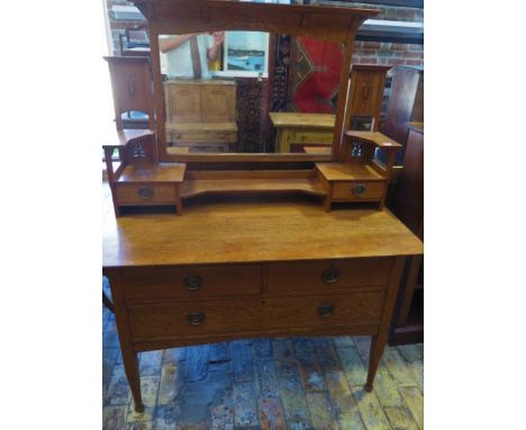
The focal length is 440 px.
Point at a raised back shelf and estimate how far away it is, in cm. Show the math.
Location: (251, 182)
Edge pixels: (181, 184), (320, 182)
Size in pixels = sqrt((320 - 181)**2 + (184 - 182)**2) = 139 px
True size ~ 60.1 cm
Depth = focal length * true size / size in pixels = 440 * 60.1 / 139 = 190.2 cm
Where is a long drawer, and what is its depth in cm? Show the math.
Location: (252, 315)
Edge pixels: (130, 322), (382, 306)
Size in pixels = sqrt((382 - 130)**2 + (322 - 306)**2) = 253 px
True size ~ 96.0 cm
Depth = focal length * true size / size in pixels = 440 * 96.0 / 253 = 167.0 cm
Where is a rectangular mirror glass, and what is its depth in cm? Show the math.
Location: (248, 93)
Edge pixels: (163, 91), (336, 93)
Size in pixels = sqrt((336 - 163)**2 + (93 - 91)**2) = 173 px
True size ~ 75.3 cm
Depth = focal length * true size / size in pixels = 440 * 75.3 / 173 = 191.5 cm
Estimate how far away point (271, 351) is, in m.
2.193
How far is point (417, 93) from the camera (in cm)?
200.0
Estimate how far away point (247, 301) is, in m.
1.627
